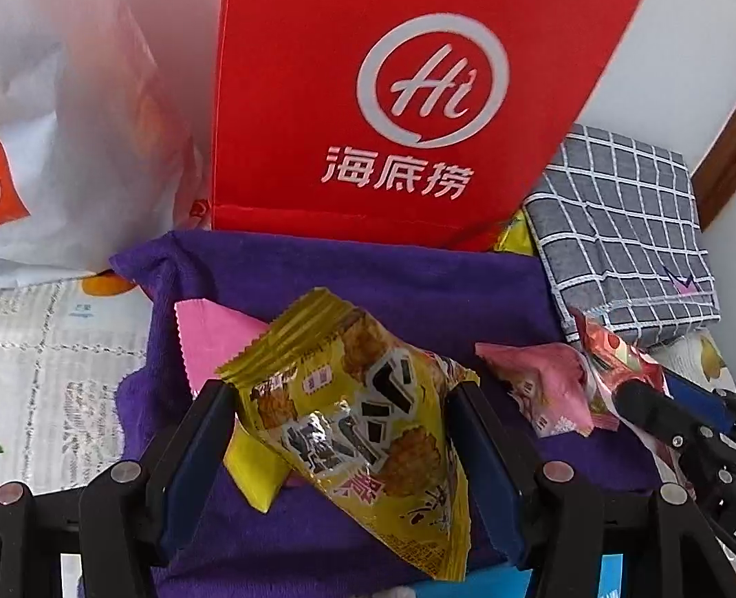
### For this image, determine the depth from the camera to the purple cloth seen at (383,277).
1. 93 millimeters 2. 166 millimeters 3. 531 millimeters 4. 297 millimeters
4.

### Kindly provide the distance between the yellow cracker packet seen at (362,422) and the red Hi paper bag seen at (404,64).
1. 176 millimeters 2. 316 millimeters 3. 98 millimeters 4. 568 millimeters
1.

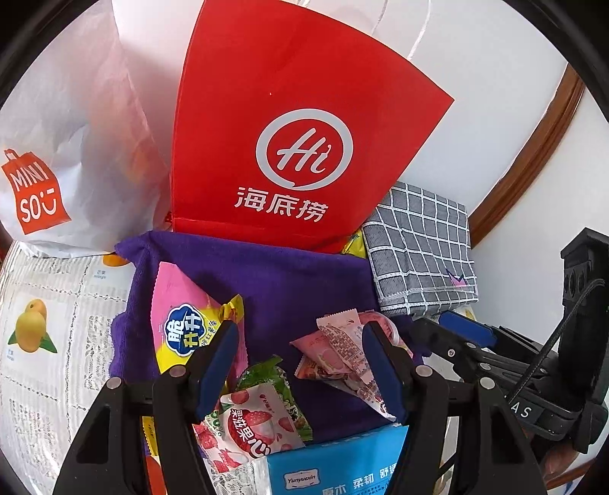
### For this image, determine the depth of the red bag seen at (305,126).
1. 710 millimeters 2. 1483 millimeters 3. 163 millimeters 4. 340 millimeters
3.

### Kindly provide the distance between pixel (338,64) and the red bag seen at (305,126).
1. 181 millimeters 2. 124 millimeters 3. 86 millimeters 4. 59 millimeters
4.

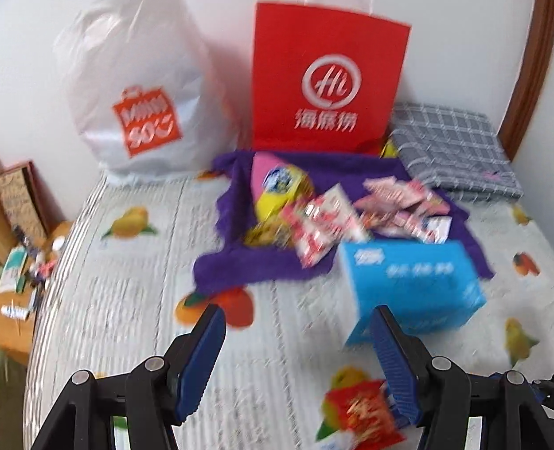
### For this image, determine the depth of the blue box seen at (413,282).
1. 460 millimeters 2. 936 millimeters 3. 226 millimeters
3.

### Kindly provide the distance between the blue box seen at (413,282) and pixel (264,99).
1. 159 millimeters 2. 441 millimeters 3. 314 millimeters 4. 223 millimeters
3.

